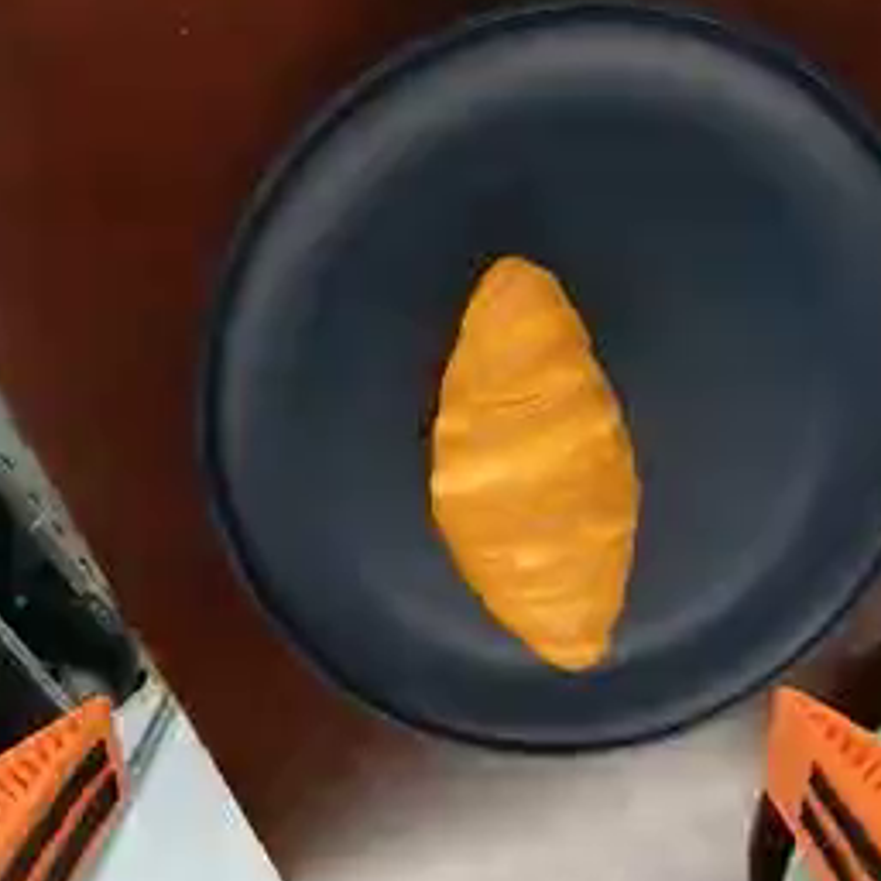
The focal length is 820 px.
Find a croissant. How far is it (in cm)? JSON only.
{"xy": [529, 485], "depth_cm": 25.4}
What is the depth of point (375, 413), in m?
0.286
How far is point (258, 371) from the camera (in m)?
0.275
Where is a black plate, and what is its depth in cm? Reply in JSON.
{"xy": [728, 221], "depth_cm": 26.6}
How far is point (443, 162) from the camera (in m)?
0.255
